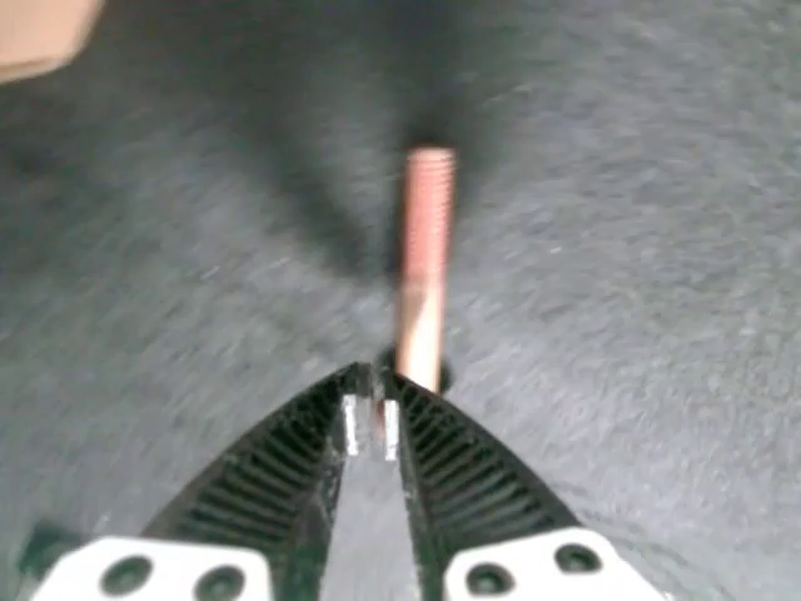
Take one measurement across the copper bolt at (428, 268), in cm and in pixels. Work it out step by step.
Actual size ≈ 1.1 cm
Edge pixels: (401, 267), (444, 270)
Size in the image = √((444 − 401)² + (270 − 267)²) = 43 px
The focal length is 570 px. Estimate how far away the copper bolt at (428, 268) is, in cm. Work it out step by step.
Distance = focal length × actual size / size in the image = 570 × 1.1 / 43 = 14.6 cm
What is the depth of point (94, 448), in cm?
16.7
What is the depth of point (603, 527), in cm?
18.3
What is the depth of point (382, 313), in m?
0.147
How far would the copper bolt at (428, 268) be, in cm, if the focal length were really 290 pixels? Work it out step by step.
Distance = focal length × actual size / size in the image = 290 × 1.1 / 43 = 7.4 cm
